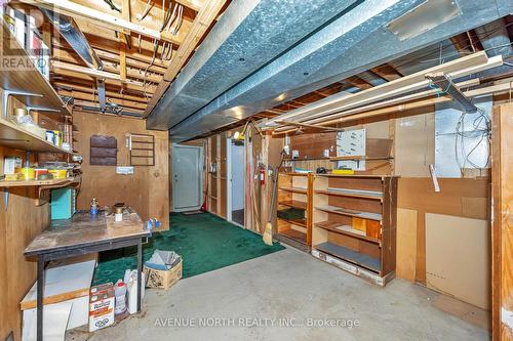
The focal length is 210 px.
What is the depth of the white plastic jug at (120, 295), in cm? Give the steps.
Edges: (120, 279), (121, 314)
Actual span: about 33.2 cm
Span in the image = sqrt((121 - 120)^2 + (314 - 279)^2) = 35 px
Depth = focal length * actual span / span in the image = 210 * 33.2 / 35 = 199.2 cm
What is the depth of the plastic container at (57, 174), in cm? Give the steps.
Edges: (48, 172), (67, 171)
Actual span: about 16.3 cm
Span in the image = sqrt((67 - 48)^2 + (172 - 171)^2) = 19 px
Depth = focal length * actual span / span in the image = 210 * 16.3 / 19 = 180.2 cm
